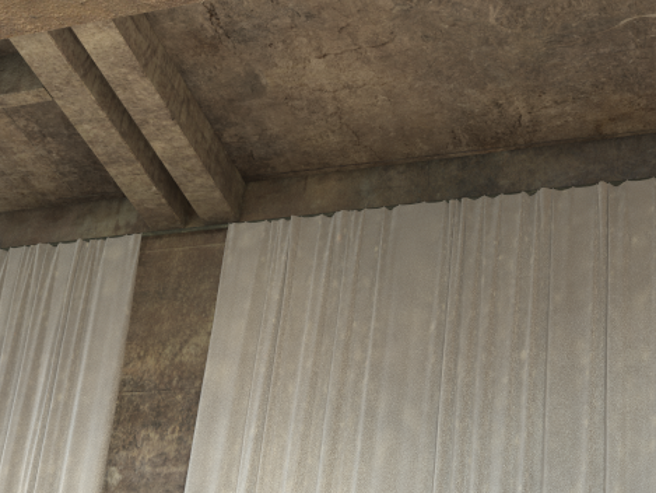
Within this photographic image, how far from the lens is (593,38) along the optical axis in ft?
39.4

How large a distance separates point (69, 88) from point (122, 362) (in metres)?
3.01

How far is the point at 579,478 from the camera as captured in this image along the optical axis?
1105 centimetres

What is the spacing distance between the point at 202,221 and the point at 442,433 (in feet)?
13.8

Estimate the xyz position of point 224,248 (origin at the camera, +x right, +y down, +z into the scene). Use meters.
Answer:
(-1.17, 0.03, 13.97)

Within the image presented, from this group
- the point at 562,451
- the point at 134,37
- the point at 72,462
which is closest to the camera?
the point at 562,451

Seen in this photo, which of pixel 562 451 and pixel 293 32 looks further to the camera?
pixel 293 32

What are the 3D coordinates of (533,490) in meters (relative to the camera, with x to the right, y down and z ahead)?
(1.87, 2.21, 11.16)

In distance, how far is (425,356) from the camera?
40.1 feet

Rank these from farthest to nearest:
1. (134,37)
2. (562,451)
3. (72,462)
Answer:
1. (72,462)
2. (134,37)
3. (562,451)

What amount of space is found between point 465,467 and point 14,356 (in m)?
5.52

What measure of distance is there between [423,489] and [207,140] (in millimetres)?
4521

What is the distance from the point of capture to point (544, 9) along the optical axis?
1176cm

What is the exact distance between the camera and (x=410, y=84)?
503 inches

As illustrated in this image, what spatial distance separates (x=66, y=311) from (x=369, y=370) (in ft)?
12.5

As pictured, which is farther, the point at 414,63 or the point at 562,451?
the point at 414,63

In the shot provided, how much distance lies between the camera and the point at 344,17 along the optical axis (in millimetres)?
12047

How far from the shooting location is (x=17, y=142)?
1414cm

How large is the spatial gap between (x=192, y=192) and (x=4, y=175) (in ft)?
8.51

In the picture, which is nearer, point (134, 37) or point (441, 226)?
point (134, 37)

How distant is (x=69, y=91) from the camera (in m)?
12.4

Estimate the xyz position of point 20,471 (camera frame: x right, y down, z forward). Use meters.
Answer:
(-3.34, 2.42, 12.98)

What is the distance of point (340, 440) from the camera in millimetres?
12006
